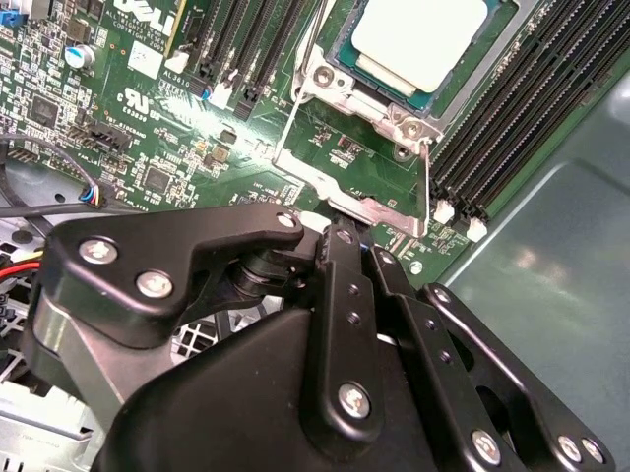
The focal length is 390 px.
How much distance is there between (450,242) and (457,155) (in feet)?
0.166

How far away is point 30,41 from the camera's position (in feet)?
0.548

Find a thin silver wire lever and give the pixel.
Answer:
(289, 125)

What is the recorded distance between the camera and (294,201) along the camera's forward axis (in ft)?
0.668

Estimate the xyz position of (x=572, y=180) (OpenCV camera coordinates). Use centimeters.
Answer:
(11.5, -2.4, 17.1)

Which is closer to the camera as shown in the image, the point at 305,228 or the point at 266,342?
the point at 266,342

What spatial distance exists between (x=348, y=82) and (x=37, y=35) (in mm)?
135

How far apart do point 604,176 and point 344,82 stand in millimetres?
114

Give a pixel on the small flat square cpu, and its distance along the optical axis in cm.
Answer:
(419,38), 15.5 cm

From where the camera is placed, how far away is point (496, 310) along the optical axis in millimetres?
179

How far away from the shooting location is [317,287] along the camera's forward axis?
0.096 m

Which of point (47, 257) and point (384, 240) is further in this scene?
point (384, 240)

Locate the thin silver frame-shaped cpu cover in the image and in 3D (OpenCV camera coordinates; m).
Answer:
[333, 77], at (0.008, -0.067, 0.166)

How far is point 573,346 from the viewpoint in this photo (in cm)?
13.8

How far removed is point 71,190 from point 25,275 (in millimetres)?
53

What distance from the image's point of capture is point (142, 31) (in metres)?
0.164

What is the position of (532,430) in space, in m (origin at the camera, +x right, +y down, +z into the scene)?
(0.048, 0.043, 0.084)

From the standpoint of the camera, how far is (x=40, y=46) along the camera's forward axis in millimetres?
168

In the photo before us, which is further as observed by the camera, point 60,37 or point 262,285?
point 60,37

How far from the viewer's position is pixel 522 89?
0.170 meters
